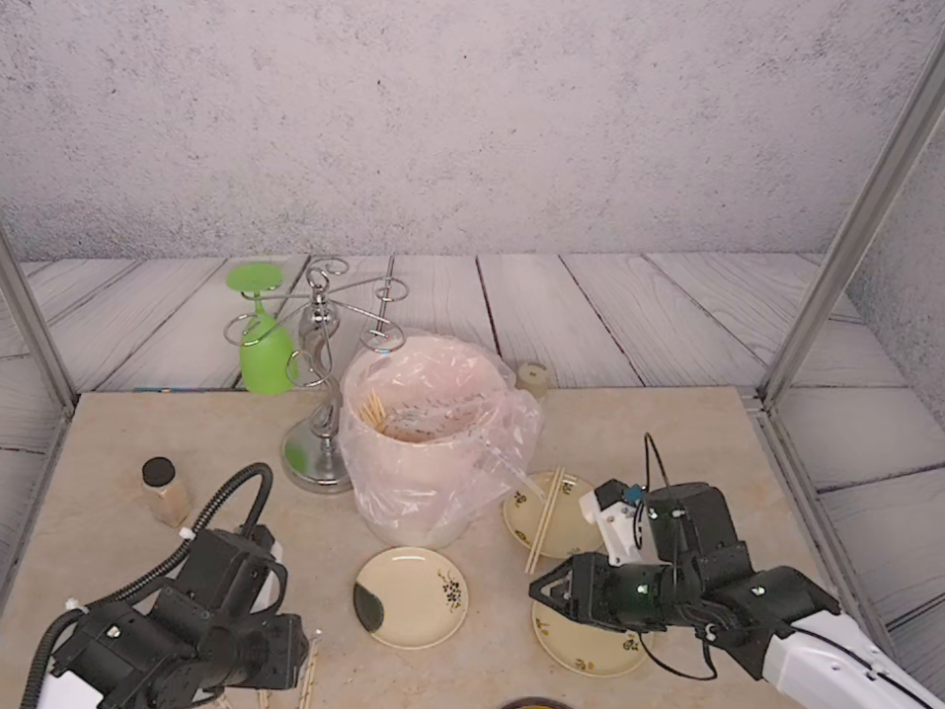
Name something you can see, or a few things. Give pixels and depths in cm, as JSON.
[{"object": "chrome wire cup rack", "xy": [326, 296], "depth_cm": 92.5}, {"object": "small cream bottle", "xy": [535, 375], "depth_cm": 111.1}]
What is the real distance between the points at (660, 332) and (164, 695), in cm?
96.7
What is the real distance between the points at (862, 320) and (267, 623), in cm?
92.8
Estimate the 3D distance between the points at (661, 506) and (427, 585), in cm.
41.6
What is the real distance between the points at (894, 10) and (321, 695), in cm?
102.8
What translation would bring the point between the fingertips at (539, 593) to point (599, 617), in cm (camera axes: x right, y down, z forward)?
3.5, 0.2, -10.2
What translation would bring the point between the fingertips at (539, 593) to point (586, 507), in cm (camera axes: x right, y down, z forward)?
4.2, -9.6, -2.8
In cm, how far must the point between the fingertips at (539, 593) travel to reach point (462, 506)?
13.9
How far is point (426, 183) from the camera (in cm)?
99.9
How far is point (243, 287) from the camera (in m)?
0.976
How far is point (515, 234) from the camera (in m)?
1.056
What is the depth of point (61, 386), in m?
1.237
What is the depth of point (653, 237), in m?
1.064
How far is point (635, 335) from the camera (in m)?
1.192
